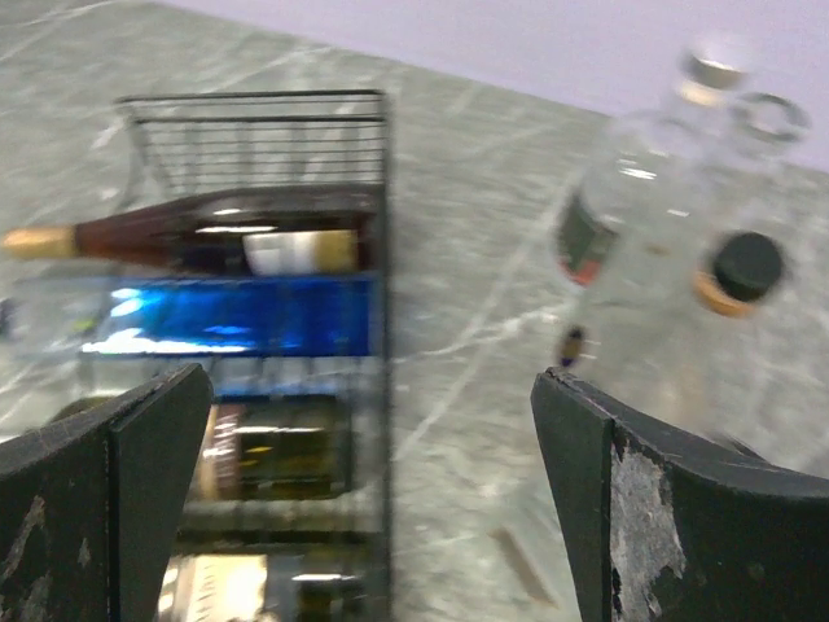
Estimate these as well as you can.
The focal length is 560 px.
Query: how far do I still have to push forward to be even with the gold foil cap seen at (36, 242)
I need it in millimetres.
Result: 262
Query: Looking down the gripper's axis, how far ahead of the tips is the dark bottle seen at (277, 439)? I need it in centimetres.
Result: 8.9
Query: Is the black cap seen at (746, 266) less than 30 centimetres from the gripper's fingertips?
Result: yes
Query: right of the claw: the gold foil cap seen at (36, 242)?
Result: no
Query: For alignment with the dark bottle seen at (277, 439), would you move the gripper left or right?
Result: left
